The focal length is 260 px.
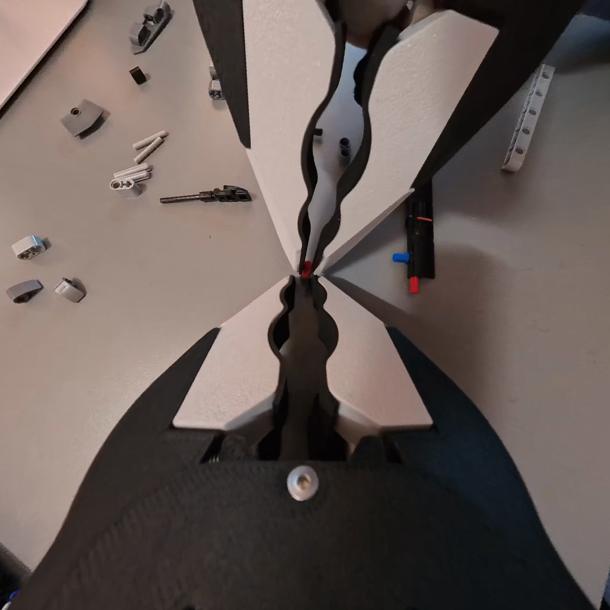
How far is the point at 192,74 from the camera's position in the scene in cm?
18.9

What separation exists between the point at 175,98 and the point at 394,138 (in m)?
0.187

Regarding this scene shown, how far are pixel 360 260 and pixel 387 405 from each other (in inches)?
4.12

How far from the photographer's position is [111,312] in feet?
0.504

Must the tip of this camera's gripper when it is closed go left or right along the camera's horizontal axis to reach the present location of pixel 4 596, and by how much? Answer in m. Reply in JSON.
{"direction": "left", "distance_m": 0.138}

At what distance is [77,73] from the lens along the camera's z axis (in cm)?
19.2

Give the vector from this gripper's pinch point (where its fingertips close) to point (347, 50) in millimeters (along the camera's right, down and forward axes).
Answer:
(31, -175, 40)

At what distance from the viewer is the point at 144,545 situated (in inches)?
1.64

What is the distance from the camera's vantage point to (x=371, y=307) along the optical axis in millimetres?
151

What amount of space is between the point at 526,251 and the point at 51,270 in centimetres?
29.3

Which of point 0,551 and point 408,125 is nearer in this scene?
point 408,125

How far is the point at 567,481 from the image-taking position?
129mm

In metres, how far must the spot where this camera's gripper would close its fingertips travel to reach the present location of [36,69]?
0.264

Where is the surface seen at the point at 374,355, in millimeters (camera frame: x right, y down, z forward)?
(22, 16, 83)

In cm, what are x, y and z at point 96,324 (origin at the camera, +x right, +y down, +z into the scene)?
(-12.4, 1.2, 15.2)

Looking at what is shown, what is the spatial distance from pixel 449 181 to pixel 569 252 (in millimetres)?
82

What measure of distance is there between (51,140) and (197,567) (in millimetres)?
265

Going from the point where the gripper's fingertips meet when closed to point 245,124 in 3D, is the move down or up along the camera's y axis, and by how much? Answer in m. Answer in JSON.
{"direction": "up", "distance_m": 0.043}

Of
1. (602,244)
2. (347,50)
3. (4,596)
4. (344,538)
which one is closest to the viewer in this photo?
(344,538)

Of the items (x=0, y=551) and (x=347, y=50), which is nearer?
(x=0, y=551)

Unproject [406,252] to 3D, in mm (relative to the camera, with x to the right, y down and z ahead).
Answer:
(63, -32, 157)

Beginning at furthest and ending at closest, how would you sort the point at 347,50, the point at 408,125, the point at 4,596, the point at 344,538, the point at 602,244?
1. the point at 347,50
2. the point at 602,244
3. the point at 4,596
4. the point at 408,125
5. the point at 344,538

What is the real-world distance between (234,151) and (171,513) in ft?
0.636

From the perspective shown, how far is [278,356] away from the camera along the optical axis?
0.084 metres

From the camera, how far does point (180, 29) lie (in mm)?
199

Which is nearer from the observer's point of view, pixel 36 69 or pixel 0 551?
pixel 0 551

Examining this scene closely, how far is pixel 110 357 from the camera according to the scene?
0.148 metres
